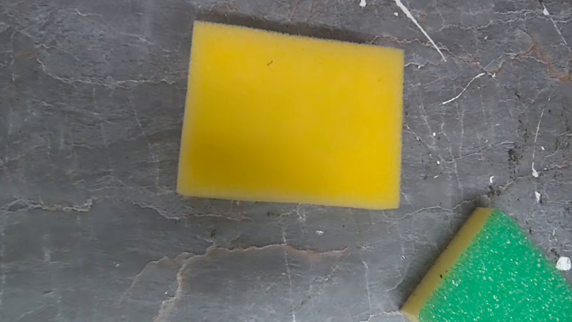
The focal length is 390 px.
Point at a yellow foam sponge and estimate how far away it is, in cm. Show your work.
Location: (292, 120)
Opposite edges: (185, 107), (401, 127)
Size in the image = √((401 − 185)² + (127 − 107)²) = 217 px
Actual size ≈ 9.7 cm
Depth = focal length × actual size / size in the image = 390 × 9.7 / 217 = 17.4 cm
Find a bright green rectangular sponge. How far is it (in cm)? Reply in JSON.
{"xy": [493, 303], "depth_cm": 19.0}
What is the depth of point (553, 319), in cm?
19.5
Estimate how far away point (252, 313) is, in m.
0.188
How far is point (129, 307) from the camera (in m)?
0.178
